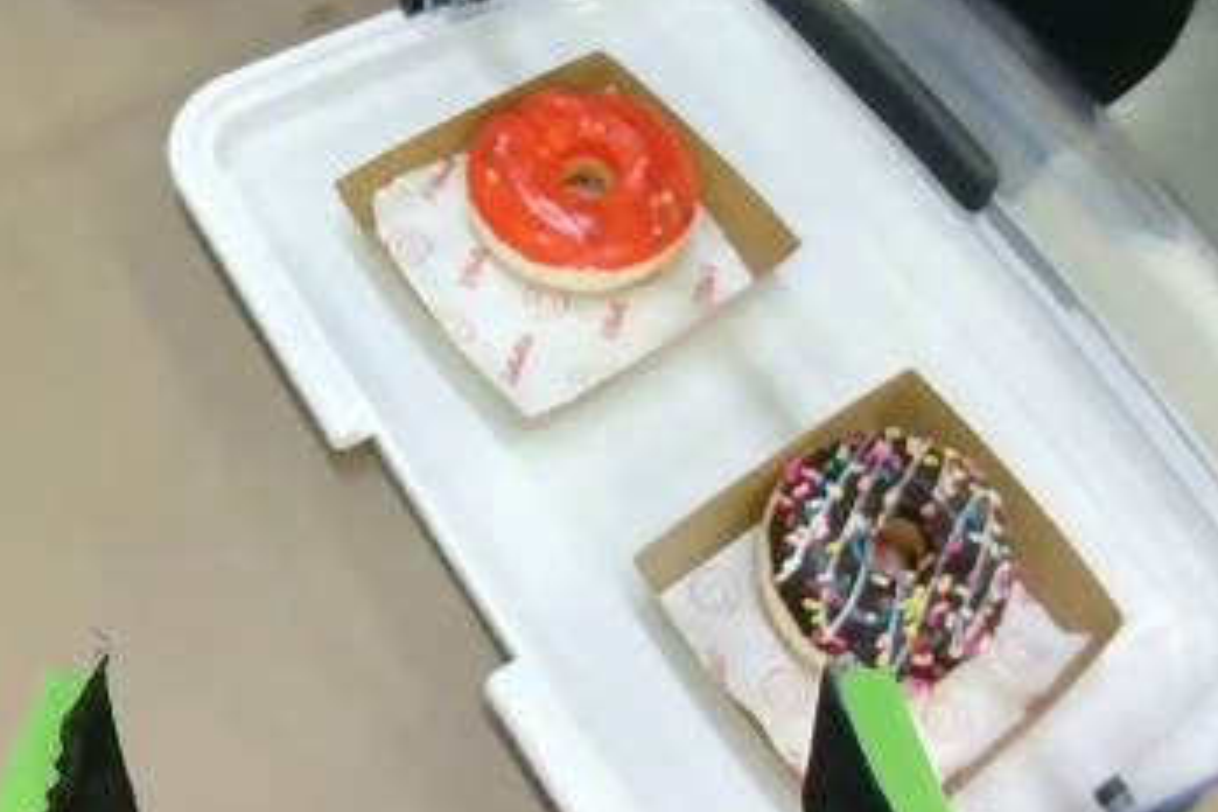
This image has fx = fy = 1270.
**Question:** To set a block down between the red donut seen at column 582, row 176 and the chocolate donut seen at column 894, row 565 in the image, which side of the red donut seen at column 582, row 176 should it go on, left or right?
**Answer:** right

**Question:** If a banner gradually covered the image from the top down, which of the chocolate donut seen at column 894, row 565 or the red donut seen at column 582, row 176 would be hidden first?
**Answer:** the red donut

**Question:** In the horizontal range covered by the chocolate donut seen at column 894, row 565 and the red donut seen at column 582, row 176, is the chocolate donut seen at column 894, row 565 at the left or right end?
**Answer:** right

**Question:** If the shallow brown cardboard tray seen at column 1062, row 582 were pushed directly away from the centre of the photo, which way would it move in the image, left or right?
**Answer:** right

